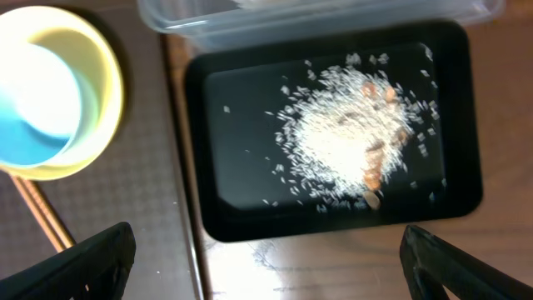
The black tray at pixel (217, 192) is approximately 10.7 in in width.
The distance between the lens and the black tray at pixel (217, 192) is 12.0 in.
